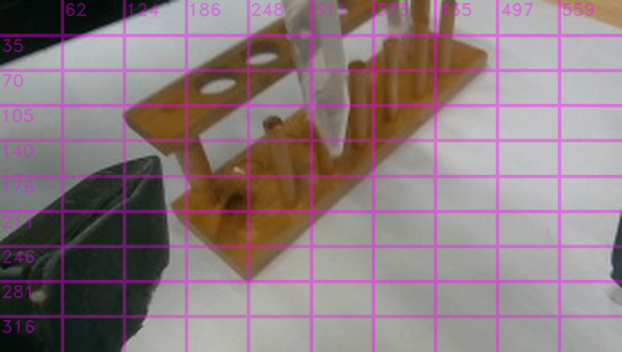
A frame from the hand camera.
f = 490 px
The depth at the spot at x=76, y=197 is 7.3 cm.
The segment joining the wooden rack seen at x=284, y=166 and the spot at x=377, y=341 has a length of 9.7 cm.
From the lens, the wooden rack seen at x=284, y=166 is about 25.0 cm away.
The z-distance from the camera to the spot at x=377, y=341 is 23.0 cm.
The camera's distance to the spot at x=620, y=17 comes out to 42.0 cm.
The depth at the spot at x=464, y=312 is 23.3 cm.
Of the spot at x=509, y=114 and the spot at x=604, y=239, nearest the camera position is the spot at x=604, y=239.
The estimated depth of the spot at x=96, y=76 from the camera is 42.3 cm.
